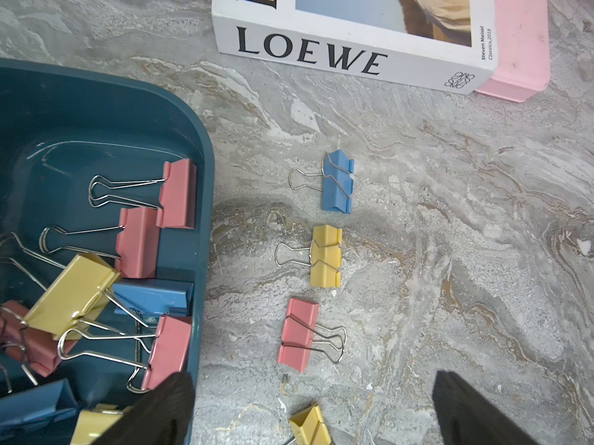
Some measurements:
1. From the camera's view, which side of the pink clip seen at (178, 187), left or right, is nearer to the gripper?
right
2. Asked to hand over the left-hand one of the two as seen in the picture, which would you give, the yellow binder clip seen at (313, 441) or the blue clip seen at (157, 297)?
the blue clip
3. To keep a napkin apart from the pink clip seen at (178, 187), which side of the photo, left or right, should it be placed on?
right
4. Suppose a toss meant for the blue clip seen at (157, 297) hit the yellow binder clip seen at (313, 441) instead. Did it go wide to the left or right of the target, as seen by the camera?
right
